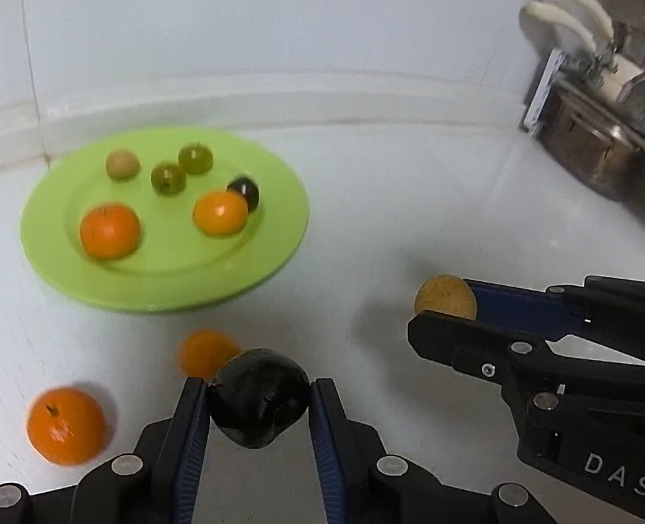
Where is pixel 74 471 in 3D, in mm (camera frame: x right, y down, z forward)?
(-119, 103, 154)

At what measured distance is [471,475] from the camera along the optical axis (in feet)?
0.66

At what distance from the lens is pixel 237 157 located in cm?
34.6

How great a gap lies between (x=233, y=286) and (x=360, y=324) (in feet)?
0.28

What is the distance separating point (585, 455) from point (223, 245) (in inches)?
9.86

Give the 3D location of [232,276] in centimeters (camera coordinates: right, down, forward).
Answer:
(-5.5, 0.9, 24.8)

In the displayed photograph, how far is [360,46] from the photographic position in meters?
0.43

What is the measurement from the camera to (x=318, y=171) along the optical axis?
0.38 m

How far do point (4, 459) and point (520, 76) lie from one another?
2.551 ft

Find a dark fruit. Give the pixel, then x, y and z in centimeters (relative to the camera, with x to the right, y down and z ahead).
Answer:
(258, 407), at (-1.6, 3.9, 10.4)

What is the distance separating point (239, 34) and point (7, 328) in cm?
33.3

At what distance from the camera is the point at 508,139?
1.918 feet

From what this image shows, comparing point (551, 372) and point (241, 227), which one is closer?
point (551, 372)

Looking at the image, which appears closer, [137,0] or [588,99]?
[137,0]

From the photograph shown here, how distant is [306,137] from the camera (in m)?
0.43

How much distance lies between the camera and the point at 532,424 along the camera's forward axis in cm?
9.0

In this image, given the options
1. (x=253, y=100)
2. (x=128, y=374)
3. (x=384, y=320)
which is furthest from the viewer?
(x=253, y=100)

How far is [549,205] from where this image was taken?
458 millimetres
